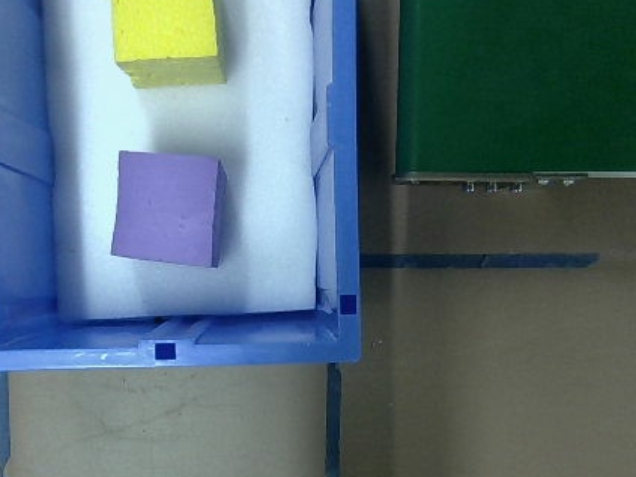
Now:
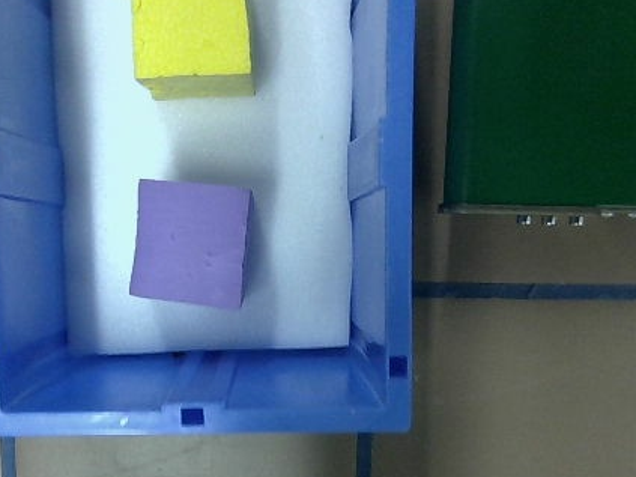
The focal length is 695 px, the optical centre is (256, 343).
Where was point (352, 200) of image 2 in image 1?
[315, 176]
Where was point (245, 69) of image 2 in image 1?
[213, 53]
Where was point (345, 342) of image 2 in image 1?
[311, 305]
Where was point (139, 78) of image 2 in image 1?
[119, 62]
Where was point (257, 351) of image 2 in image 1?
[232, 315]
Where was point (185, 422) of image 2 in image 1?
[159, 355]
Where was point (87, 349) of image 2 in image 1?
[75, 316]
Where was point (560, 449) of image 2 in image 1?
[515, 406]
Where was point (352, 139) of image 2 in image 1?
[313, 120]
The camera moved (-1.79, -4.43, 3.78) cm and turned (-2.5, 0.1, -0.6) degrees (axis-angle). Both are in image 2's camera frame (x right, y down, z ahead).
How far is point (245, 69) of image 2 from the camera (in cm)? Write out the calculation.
Same point in image 1: (213, 53)
Lens distortion: small
Corrected for the turn = (213, 53) rotated by (2.5, -0.1, 0.6) degrees = (214, 16)
Parallax in y = 16 - 69 = -53 px
Pixels from centre = 16 - 343 = -327 px
Depth = (focal length × move down - pixels from centre × move ahead) / parallax = (695 × (-4.43) - (-327) × 3.78) / (-53) = (-3078.85 - (-1236.06)) / (-53) = -1842.79 / (-53) = 34.8 cm
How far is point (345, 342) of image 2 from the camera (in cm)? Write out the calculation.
Same point in image 1: (311, 305)
Lens distortion: small
Corrected for the turn = (311, 305) rotated by (2.5, -0.1, 0.6) degrees = (311, 275)
Parallax in y = 275 - 342 = -67 px
Pixels from centre = 275 - 343 = -68 px
Depth = (focal length × move down - pixels from centre × move ahead) / parallax = (695 × (-4.43) - (-68) × 3.78) / (-67) = (-3078.85 - (-257.04)) / (-67) = -2821.81 / (-67) = 42.1 cm
